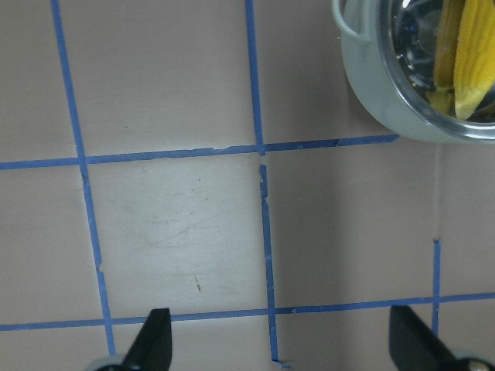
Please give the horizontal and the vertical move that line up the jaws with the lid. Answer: 20.0 cm to the right, 19.5 cm up
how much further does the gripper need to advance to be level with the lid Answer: 26.7 cm
